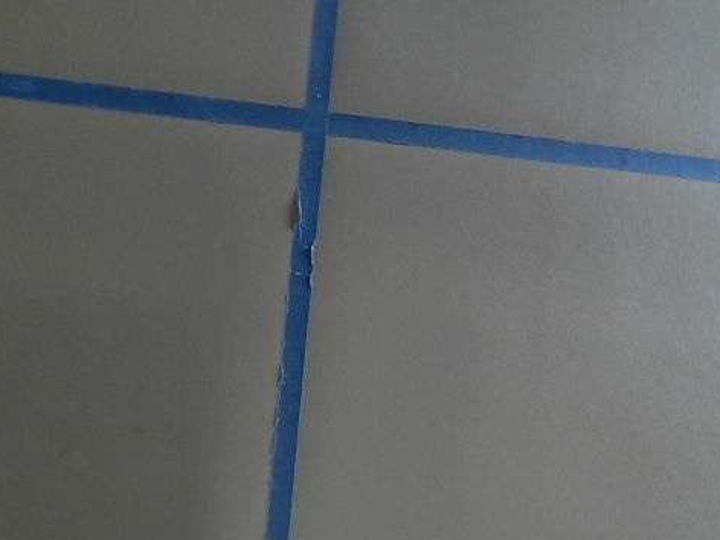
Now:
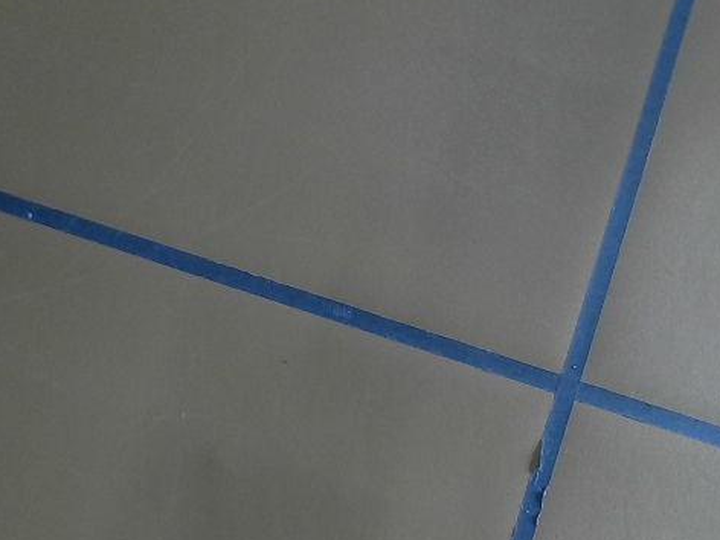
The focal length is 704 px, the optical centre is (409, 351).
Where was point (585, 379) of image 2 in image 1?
[333, 108]
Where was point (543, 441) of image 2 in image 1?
[299, 191]
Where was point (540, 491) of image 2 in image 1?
[307, 248]
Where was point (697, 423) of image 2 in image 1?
[471, 133]
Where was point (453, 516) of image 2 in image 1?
[215, 297]
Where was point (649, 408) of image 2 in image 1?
[412, 127]
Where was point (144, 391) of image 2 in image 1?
out of view
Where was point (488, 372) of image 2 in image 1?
[218, 123]
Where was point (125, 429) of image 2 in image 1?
out of view
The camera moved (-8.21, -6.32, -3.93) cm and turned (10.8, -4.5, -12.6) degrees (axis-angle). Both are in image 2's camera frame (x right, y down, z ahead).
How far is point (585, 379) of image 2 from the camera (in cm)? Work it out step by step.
In image 1: (333, 108)
Lens distortion: small
Without the rotation = (333, 108) rotated by (-10.8, 4.5, 12.6) degrees = (428, 244)
Parallax in x = 428 - 585 = -157 px
Pixels from centre = 428 - 409 = 19 px
Depth = (focal length * move right - pixels from centre * move ahead) / parallax = (704 * (-8.21) - 19 * (-3.93)) / (-157) = (-5779.84 - (-74.67)) / (-157) = -5705.17 / (-157) = 36.3 cm
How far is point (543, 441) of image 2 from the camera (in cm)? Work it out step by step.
In image 1: (299, 191)
Lens distortion: small
Without the rotation = (299, 191) rotated by (-10.8, 4.5, 12.6) degrees = (379, 313)
Parallax in x = 379 - 543 = -164 px
Pixels from centre = 379 - 409 = -30 px
Depth = (focal length * move right - pixels from centre * move ahead) / parallax = (704 * (-8.21) - (-30) * (-3.93)) / (-164) = (-5779.84 - 117.9) / (-164) = -5897.74 / (-164) = 36.0 cm
